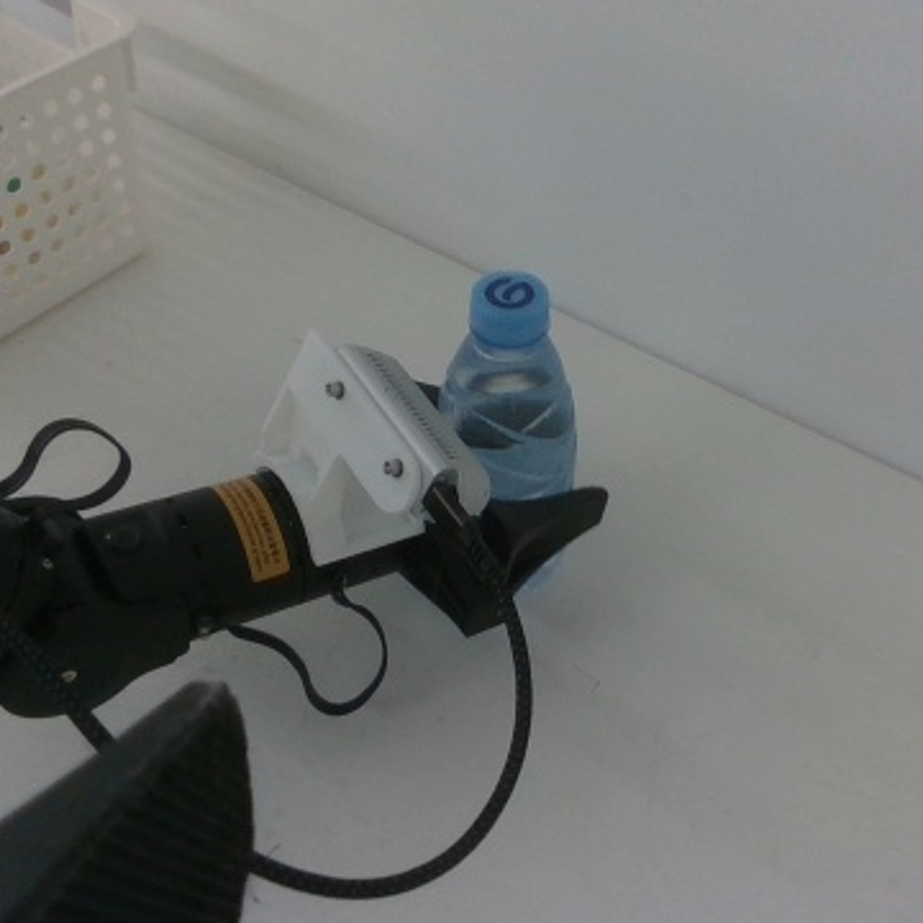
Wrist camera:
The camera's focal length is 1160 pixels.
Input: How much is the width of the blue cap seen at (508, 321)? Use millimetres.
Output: ~28 millimetres
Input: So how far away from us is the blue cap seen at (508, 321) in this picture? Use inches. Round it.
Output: ~17 inches
